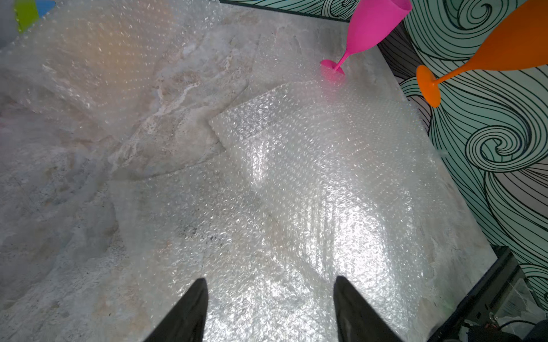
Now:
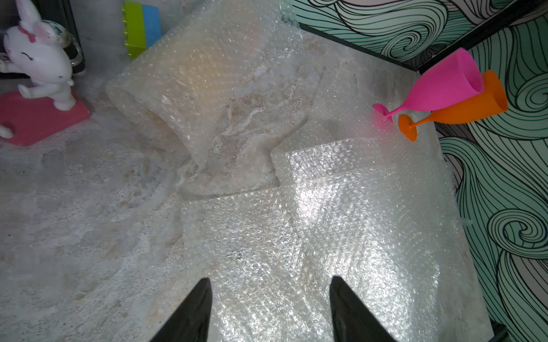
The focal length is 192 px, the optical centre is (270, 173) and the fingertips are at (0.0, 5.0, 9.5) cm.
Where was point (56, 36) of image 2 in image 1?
out of view
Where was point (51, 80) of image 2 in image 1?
out of view
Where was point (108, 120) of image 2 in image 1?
[18, 122]
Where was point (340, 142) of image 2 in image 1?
[274, 91]
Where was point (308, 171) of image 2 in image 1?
[249, 127]
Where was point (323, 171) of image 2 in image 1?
[265, 124]
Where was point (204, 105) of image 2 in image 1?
[106, 75]
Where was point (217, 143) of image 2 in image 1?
[150, 124]
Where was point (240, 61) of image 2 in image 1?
[151, 34]
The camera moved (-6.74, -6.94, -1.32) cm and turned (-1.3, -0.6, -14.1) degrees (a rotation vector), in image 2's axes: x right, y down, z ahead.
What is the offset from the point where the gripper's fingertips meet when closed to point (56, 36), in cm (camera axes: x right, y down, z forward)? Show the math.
Same point in image 1: out of view, so can't triangulate
Estimated depth: about 15.5 cm
Right of the camera: about -17.3 cm
Down from the camera: about -10.5 cm
Offset = (right, down, depth) - fingertips = (-17.3, -10.5, 15.5) - (0.0, 5.0, 9.5) = (-17.3, -15.5, 6.0) cm
If I closed now, would that point be between the fingertips? no
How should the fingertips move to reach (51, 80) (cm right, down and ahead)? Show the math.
Same point in image 1: out of view, so can't triangulate
Estimated depth: about 17.1 cm
Right of the camera: about -19.5 cm
Down from the camera: about -7.9 cm
Offset = (right, down, depth) - fingertips = (-19.5, -7.9, 17.1) - (0.0, 5.0, 9.5) = (-19.5, -12.9, 7.6) cm
If I closed now, would that point be between the fingertips? no
